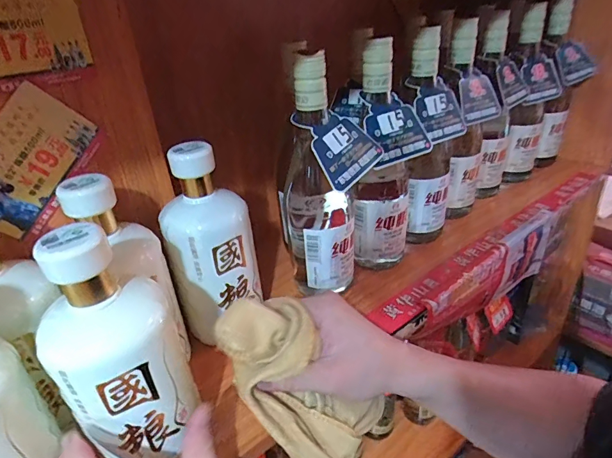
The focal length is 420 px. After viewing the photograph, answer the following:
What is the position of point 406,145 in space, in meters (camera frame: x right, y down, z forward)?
(0.104, -0.086, 0.435)

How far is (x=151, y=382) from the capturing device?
26.4 centimetres

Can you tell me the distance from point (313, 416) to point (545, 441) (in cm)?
20.8

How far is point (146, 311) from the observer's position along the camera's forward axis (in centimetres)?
27.7

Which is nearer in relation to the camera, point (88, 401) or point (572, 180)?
point (88, 401)

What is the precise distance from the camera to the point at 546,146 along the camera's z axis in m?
0.728

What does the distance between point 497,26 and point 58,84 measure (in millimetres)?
543

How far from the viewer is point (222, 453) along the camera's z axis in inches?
12.26

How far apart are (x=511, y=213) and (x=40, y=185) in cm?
58.4

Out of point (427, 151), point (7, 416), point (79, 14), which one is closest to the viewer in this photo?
point (7, 416)

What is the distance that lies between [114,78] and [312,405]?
1.005 feet

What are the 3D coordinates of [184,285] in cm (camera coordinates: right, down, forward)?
(-11.3, 5.3, 39.3)

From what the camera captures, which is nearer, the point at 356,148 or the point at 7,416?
the point at 7,416

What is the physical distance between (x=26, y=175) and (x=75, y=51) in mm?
102

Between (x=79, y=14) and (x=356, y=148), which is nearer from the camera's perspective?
(x=79, y=14)

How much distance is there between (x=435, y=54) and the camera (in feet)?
1.532

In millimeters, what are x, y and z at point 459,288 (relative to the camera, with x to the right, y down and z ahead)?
(178, 68, 486)

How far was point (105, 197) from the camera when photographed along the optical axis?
0.317 m

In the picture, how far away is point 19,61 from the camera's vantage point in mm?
300

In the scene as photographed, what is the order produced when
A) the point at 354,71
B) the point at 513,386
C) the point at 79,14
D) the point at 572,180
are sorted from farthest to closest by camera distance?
1. the point at 572,180
2. the point at 354,71
3. the point at 513,386
4. the point at 79,14

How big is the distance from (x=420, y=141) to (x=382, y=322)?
19.4 cm

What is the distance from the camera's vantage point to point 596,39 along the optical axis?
688 millimetres

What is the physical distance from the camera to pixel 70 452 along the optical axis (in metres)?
0.239
